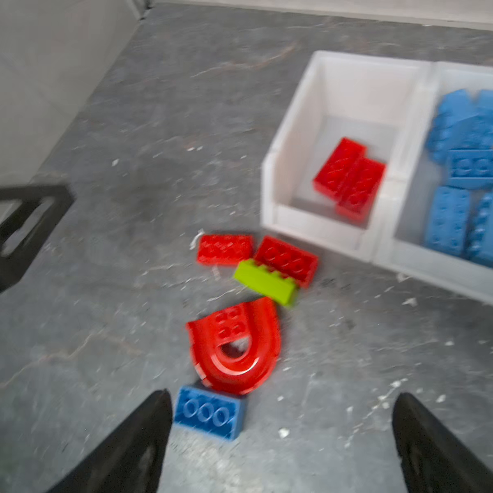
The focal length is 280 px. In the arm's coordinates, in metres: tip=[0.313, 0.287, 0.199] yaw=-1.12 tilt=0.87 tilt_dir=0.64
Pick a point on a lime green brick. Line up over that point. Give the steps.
Lime green brick: pixel (256, 276)
Going straight down, the gripper lands at: (323, 377)
Gap right in the image ≈ -0.062 m
Gap up in the image ≈ 0.091 m
Image right, in the arm's axes = (cos(yaw), sin(yaw)) = (cos(-1.12), sin(-1.12)) = (0.436, -0.900)
Image up, in the arm's axes = (-sin(yaw), cos(yaw)) = (0.900, 0.436)
Move = gap right * image right + gap up * image up = -0.062 * (0.436, -0.900) + 0.091 * (0.900, 0.436) = (0.055, 0.095) m
Goal = tip + move = (0.313, 0.287) + (0.055, 0.095) = (0.368, 0.382) m
Length of the move = sqrt(0.055^2 + 0.095^2) = 0.110 m
Lined up before moving (within 0.02 m)? 0.110 >= 0.02, so no
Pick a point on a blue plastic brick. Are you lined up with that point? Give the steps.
Blue plastic brick: pixel (209, 411)
Going straight down, the gripper lands at: (323, 377)
Gap right in the image ≈ -0.109 m
Gap up in the image ≈ -0.027 m
Image right, in the arm's axes = (cos(yaw), sin(yaw)) = (cos(-1.12), sin(-1.12)) = (0.436, -0.900)
Image up, in the arm's axes = (-sin(yaw), cos(yaw)) = (0.900, 0.436)
Move = gap right * image right + gap up * image up = -0.109 * (0.436, -0.900) + (-0.027) * (0.900, 0.436) = (-0.072, 0.086) m
Goal = tip + move = (0.313, 0.287) + (-0.072, 0.086) = (0.241, 0.373) m
Length of the move = sqrt((-0.072)^2 + 0.086^2) = 0.112 m
Lined up (within 0.02 m)? 0.112 >= 0.02, so no
